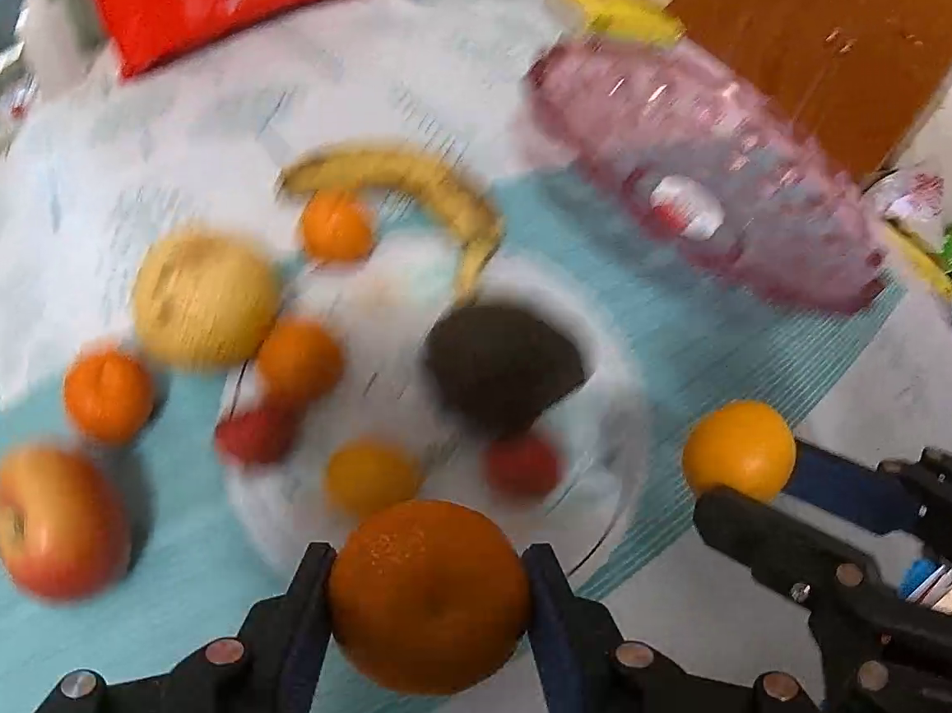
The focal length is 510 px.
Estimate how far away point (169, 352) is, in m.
0.186
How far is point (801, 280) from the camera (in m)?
0.252
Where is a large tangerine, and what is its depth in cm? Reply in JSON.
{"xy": [429, 597], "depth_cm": 9.6}
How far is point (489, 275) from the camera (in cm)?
26.5
